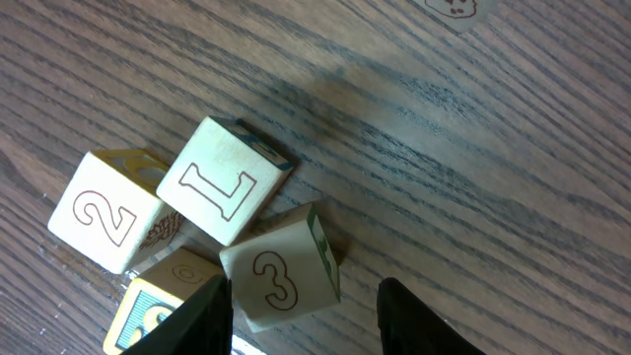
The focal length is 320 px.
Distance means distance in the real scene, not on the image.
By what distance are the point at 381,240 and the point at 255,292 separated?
0.053m

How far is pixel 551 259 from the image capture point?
0.404 feet

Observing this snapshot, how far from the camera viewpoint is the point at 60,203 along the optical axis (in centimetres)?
10.2

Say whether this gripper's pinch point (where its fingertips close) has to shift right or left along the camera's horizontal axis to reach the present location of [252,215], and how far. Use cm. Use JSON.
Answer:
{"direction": "left", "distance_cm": 1.8}

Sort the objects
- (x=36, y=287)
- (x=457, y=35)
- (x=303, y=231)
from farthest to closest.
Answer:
(x=36, y=287)
(x=457, y=35)
(x=303, y=231)

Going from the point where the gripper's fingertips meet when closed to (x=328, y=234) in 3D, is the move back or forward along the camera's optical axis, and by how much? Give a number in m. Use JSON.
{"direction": "forward", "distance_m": 0.033}

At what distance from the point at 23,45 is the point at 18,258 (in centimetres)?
9.0

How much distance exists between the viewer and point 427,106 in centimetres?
12.1

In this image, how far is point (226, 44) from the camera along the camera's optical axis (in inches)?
4.87

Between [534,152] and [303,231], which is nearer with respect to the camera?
[303,231]

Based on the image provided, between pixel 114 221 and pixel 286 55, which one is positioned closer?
pixel 114 221

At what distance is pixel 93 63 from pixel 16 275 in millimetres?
99

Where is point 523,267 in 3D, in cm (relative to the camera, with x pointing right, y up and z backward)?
(8.2, -3.6, -12.4)

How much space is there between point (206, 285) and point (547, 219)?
0.125 meters

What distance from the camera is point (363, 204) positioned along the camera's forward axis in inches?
4.95

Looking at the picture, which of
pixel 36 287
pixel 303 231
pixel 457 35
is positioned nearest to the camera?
pixel 303 231

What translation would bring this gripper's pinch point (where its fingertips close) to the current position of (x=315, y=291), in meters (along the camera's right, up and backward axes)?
(0.001, -0.001, -0.004)

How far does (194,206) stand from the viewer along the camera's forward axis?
0.099 meters

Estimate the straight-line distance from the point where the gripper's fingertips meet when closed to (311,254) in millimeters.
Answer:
11

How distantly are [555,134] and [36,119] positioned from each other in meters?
0.206

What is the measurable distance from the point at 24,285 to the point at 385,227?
0.158 metres

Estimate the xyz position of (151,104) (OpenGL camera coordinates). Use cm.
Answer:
(-6.5, 2.9, -12.8)

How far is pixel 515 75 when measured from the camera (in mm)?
118

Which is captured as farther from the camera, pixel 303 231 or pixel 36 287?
pixel 36 287

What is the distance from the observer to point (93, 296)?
13.8 centimetres

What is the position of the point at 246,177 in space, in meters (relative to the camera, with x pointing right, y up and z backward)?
(-0.020, 0.000, -0.097)

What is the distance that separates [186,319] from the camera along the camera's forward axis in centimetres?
6.7
